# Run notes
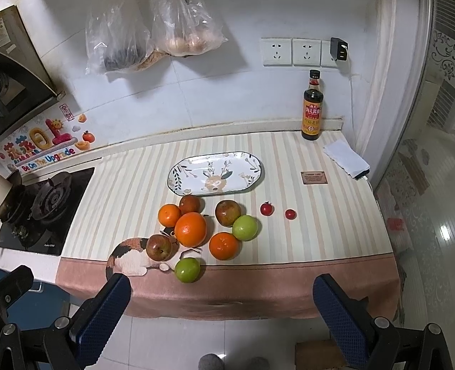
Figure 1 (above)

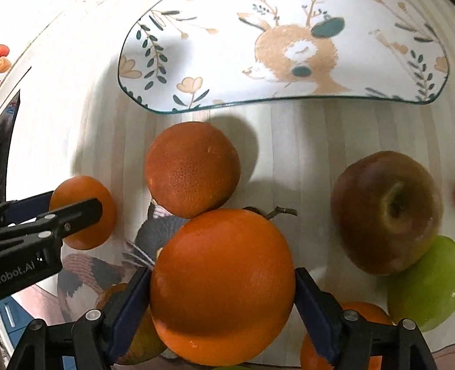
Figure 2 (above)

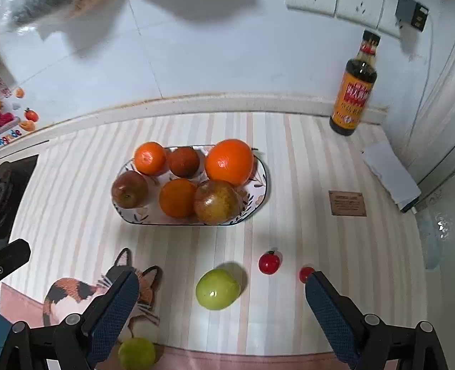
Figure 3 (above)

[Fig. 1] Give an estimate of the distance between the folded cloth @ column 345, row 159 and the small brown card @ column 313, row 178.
About 14.0 centimeters
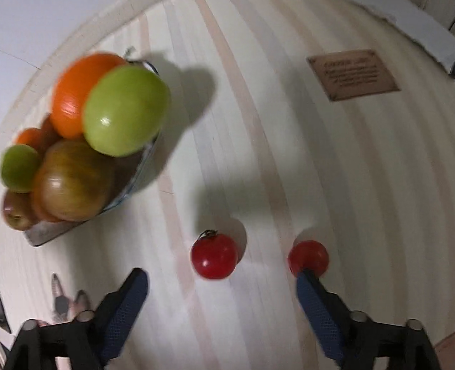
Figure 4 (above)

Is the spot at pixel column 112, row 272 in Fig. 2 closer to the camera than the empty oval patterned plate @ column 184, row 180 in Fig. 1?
Yes
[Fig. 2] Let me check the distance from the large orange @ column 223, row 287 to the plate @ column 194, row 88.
About 12.7 centimeters
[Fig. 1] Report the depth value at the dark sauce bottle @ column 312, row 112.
About 62.8 centimeters
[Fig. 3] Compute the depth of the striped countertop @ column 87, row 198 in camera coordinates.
About 40.0 centimeters
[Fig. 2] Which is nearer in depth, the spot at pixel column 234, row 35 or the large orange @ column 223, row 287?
The large orange @ column 223, row 287
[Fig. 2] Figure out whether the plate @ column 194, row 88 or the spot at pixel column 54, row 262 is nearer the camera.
The spot at pixel column 54, row 262
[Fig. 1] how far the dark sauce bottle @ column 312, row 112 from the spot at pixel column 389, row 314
About 66.9 centimeters
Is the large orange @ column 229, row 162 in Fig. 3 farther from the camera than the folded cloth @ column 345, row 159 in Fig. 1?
No
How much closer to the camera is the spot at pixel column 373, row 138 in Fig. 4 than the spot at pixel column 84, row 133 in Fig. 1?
61.7 centimeters
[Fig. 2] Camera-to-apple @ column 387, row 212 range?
About 7.3 centimeters
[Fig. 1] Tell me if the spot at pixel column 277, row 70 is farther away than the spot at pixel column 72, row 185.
No
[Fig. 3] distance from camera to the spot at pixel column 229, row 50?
About 36.8 centimeters
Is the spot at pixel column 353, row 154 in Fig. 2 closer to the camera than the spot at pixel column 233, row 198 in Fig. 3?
Yes
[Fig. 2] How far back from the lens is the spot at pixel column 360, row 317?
About 6.1 centimeters
